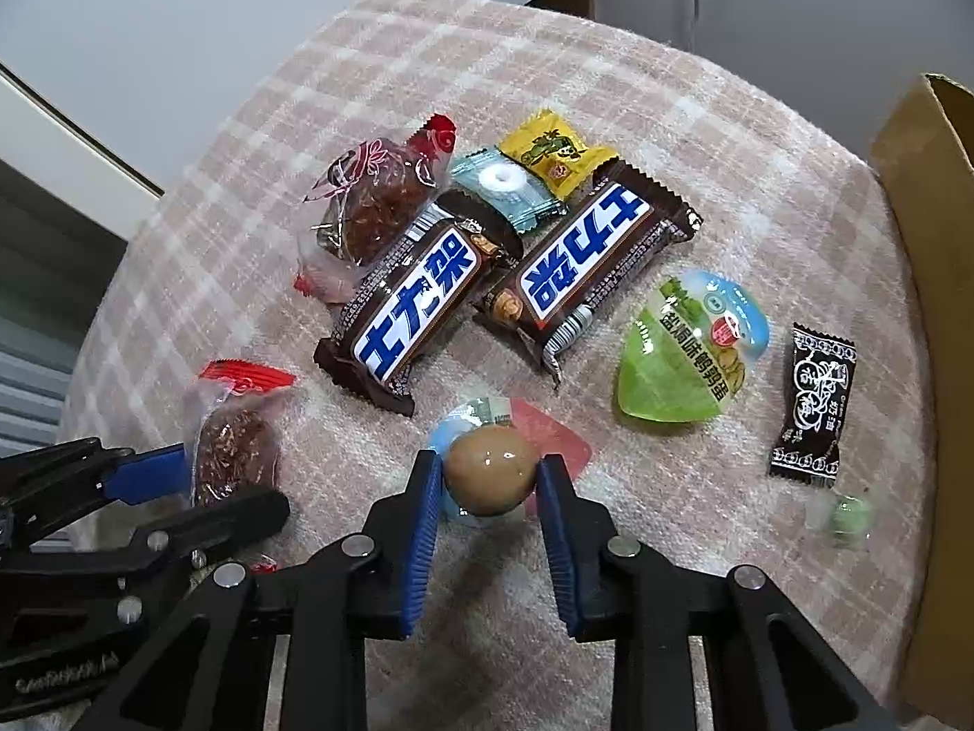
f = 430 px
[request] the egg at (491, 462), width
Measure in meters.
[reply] 0.028
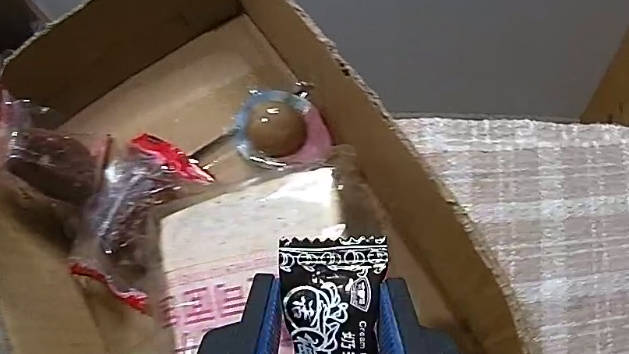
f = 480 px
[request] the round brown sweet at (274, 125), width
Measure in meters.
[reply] 0.030
